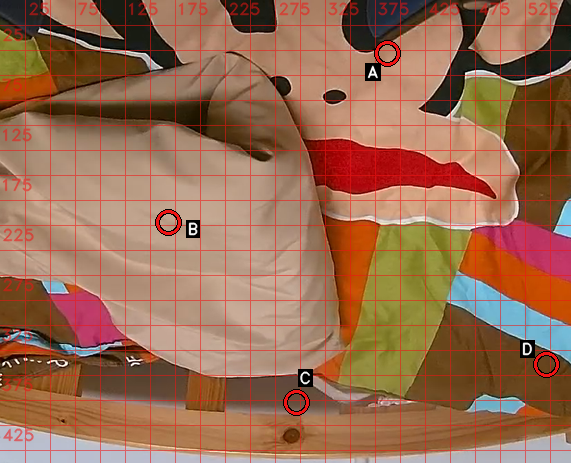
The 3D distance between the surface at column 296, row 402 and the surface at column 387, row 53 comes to 0.455 m.
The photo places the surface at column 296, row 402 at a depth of 0.606 m.
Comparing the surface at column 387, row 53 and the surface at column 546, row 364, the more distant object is the surface at column 546, row 364.
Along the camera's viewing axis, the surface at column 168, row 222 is 0.283 m out.
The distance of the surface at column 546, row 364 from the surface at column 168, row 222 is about 0.356 m.
